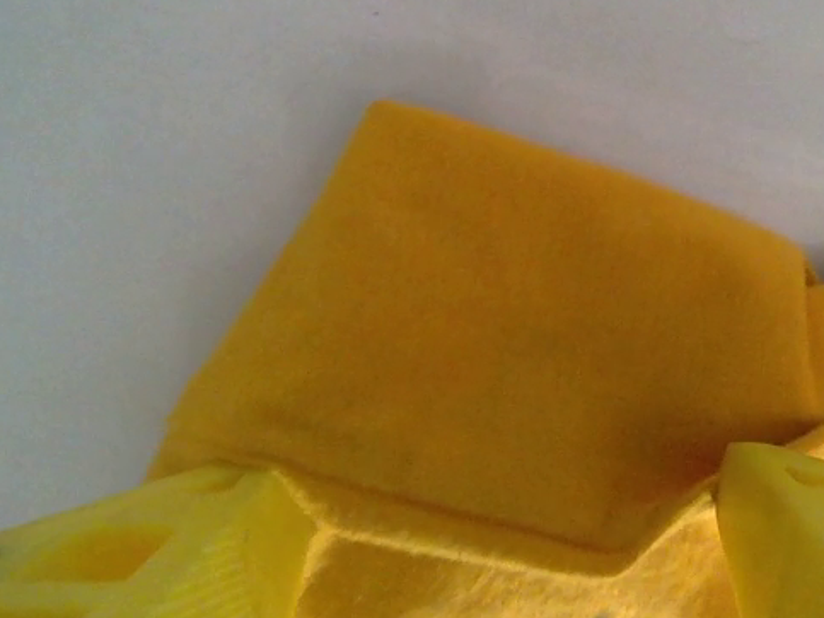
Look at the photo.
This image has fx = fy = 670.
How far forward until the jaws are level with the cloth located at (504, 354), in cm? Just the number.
1.1
